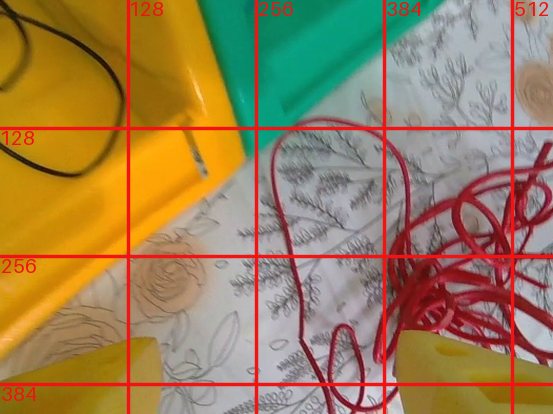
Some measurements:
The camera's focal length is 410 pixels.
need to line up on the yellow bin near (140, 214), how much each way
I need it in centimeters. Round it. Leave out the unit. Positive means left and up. +4, +2
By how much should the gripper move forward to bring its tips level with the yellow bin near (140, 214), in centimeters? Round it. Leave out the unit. 3
